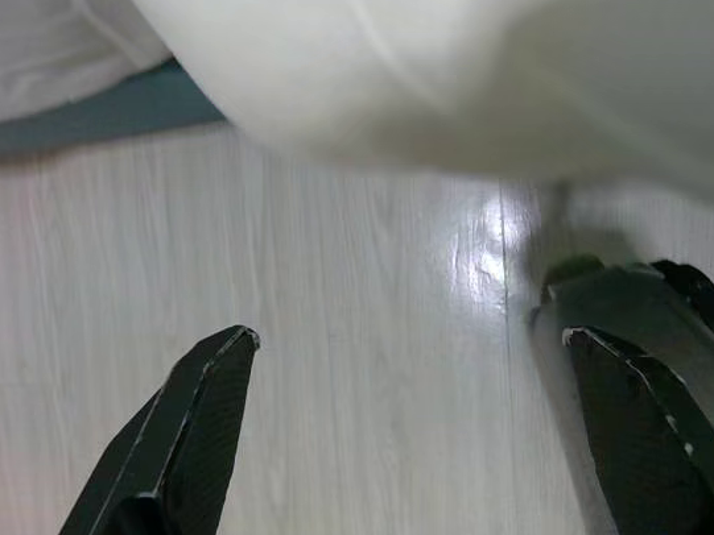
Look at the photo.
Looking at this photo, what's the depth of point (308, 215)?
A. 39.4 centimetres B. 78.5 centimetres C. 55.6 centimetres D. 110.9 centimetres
C. 55.6 centimetres

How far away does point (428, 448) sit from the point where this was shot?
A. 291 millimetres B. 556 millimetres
B. 556 millimetres

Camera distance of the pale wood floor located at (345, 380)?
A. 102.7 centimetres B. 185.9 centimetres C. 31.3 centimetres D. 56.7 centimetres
D. 56.7 centimetres

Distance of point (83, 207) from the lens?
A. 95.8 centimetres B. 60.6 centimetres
B. 60.6 centimetres

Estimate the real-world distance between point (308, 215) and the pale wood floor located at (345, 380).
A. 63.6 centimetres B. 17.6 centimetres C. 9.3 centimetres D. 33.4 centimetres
B. 17.6 centimetres

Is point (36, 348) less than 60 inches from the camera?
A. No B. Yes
B. Yes

